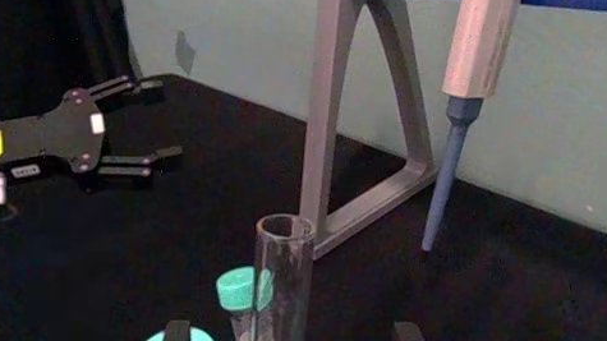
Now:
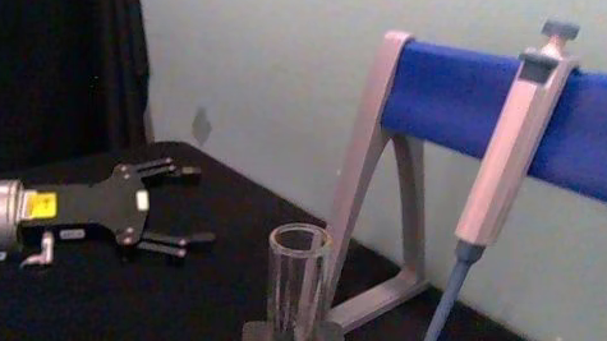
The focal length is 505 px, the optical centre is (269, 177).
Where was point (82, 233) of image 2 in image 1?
[36, 168]
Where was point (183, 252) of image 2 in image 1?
[148, 171]
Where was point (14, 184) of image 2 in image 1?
out of view
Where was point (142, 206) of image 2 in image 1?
[97, 129]
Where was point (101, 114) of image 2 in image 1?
[83, 60]
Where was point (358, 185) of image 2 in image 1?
[333, 65]
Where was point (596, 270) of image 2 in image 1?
out of view
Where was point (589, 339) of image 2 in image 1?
out of view
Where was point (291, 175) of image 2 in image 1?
[282, 84]
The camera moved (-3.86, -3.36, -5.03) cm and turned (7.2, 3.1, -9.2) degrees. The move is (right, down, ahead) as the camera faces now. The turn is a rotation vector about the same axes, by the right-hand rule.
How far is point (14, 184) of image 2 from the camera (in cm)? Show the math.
Match in image 1: out of view, so can't triangulate
Estimated depth: about 38.8 cm
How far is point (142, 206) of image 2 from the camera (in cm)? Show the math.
Match in image 1: (97, 129)
Lens distortion: small
Corrected for the turn = (97, 129) rotated by (-7.2, -3.1, 9.2) degrees = (72, 163)
Disparity in x = 72 - 142 = -70 px
Pixels from centre = 72 - 269 = -197 px
Depth = (focal length * move right - pixels from centre * move ahead) / disparity = (505 * (-3.86) - (-197) * (-5.03)) / (-70) = (-1949.3 - 990.91) / (-70) = -2940.21 / (-70) = 42.0 cm
